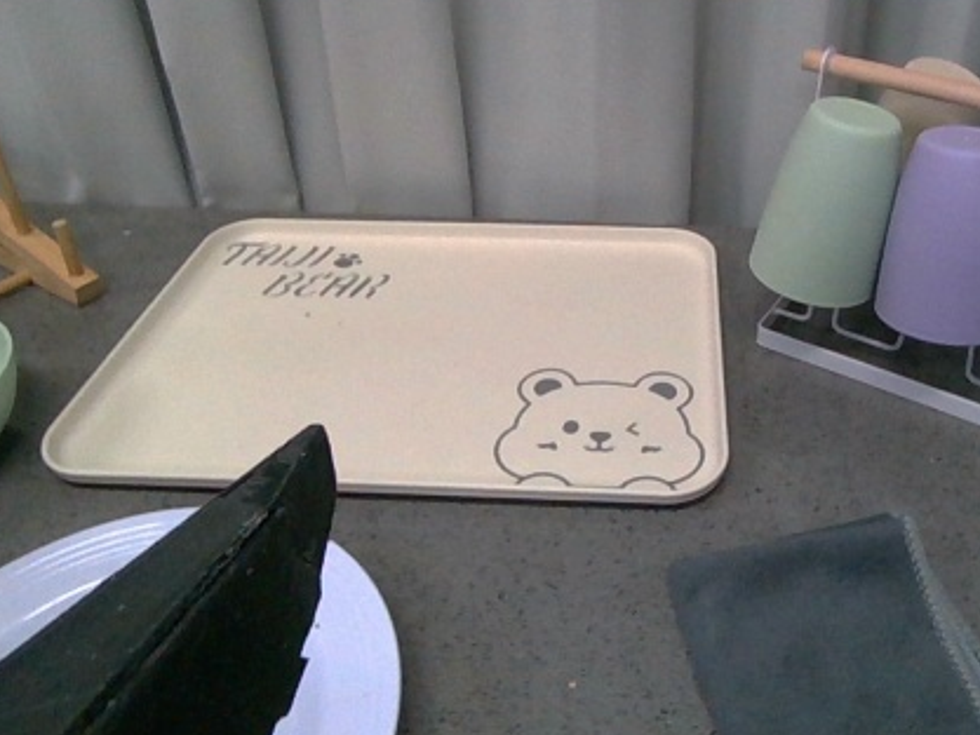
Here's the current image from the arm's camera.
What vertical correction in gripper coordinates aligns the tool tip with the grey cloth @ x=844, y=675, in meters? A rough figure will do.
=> Down: 0.28 m.
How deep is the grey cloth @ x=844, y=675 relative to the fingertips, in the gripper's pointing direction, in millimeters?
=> About 171 mm.
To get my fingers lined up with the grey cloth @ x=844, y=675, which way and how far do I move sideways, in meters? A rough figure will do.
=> Right: 0.08 m.
